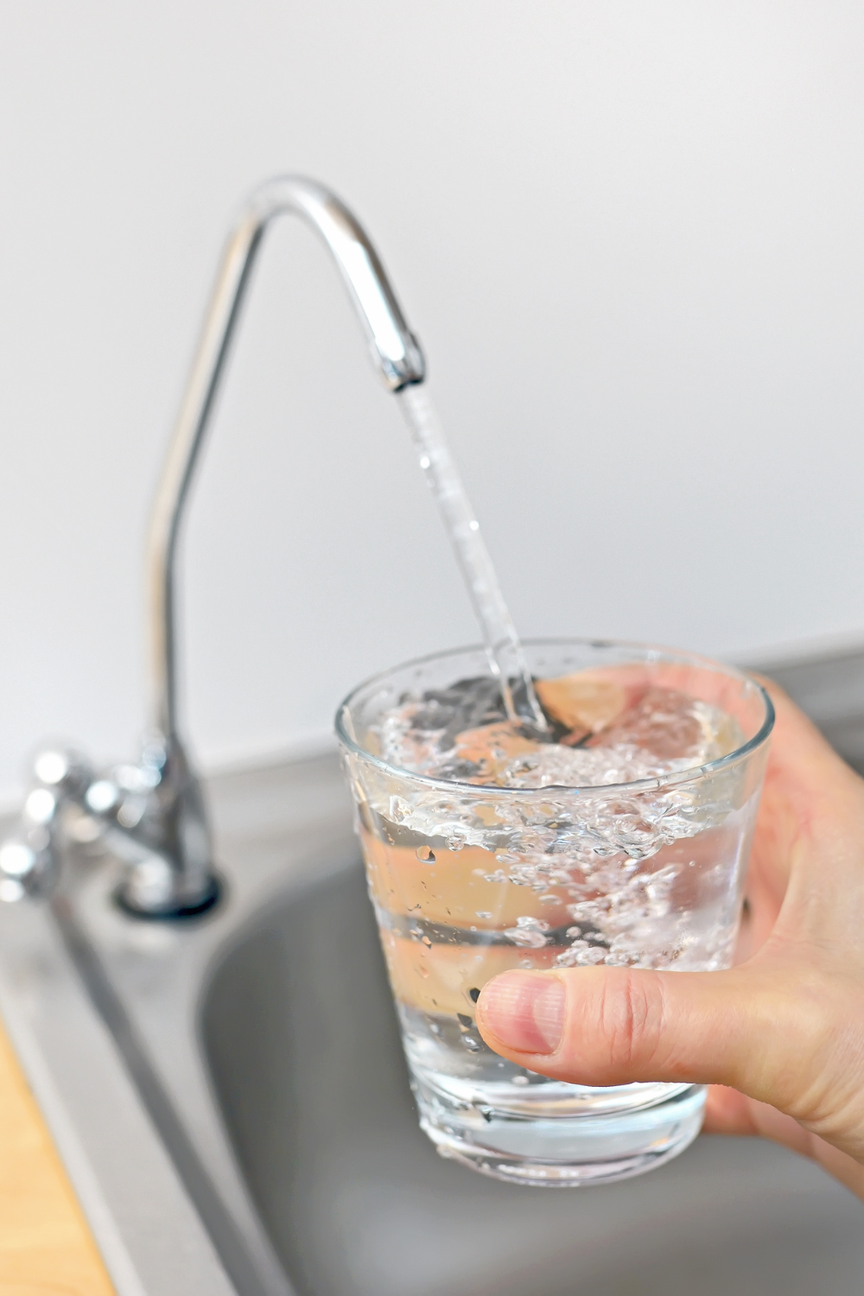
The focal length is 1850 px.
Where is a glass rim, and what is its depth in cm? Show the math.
Position in the image: (568, 787)
Endpoints: (339, 733), (773, 717)
Size in the image = sqrt((773 - 339)**2 + (733 - 717)**2) = 434 px
Real size ~ 8.9 cm
Distance = focal length * real size / size in the image = 1850 * 8.9 / 434 = 37.9 cm
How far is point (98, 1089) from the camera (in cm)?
47.5
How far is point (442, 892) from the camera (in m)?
0.379
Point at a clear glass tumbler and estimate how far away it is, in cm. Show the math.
Position in the image: (550, 897)
Endpoints: (511, 1181), (586, 640)
Size in the image = sqrt((586 - 511)**2 + (1181 - 640)**2) = 546 px
Real size ~ 11.4 cm
Distance = focal length * real size / size in the image = 1850 * 11.4 / 546 = 38.6 cm
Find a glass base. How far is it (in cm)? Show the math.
Position in the image: (560, 1140)
Endpoints: (422, 1129), (695, 1137)
Size in the image = sqrt((695 - 422)**2 + (1137 - 1129)**2) = 273 px
Real size ~ 6.0 cm
Distance = focal length * real size / size in the image = 1850 * 6.0 / 273 = 40.7 cm
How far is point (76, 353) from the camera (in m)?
0.578
